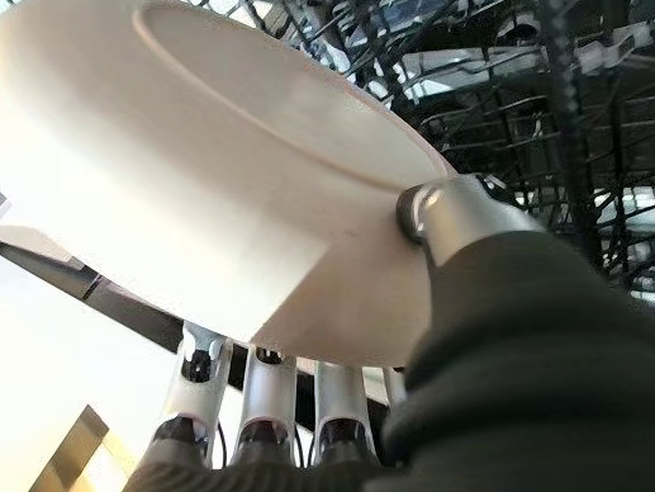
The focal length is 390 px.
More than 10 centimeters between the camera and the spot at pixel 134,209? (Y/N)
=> N
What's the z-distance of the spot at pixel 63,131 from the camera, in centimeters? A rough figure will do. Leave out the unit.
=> 8
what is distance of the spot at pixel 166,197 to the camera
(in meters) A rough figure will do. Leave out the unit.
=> 0.08
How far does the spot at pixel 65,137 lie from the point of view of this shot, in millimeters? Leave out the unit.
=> 80
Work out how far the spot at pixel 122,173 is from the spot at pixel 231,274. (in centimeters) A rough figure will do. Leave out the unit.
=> 3
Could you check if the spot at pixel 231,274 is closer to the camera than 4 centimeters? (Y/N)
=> N
